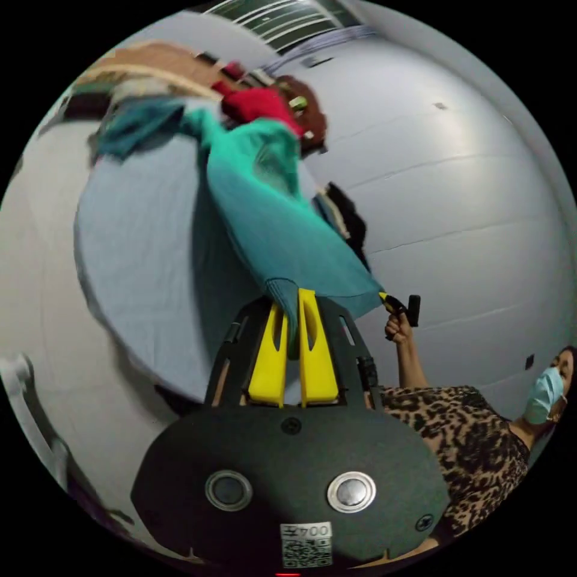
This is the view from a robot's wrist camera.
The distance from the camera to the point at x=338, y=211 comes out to 0.872m.
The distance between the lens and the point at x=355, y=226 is 0.872m.
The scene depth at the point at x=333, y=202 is 0.880m.
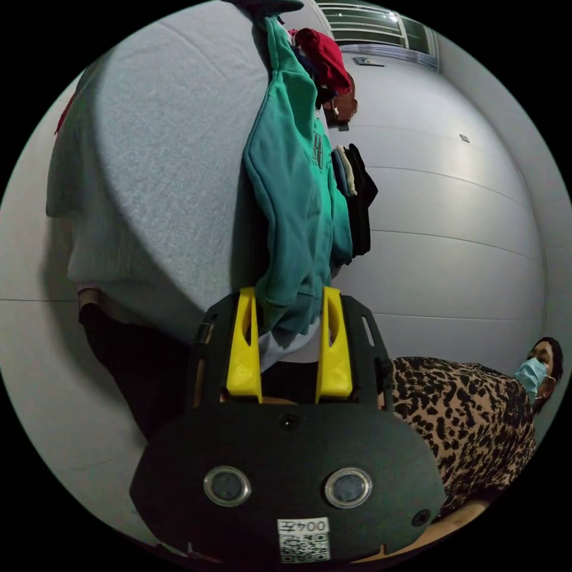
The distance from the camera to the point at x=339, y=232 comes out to 0.750m.
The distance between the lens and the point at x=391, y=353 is 1.129m.
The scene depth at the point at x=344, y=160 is 0.760m.
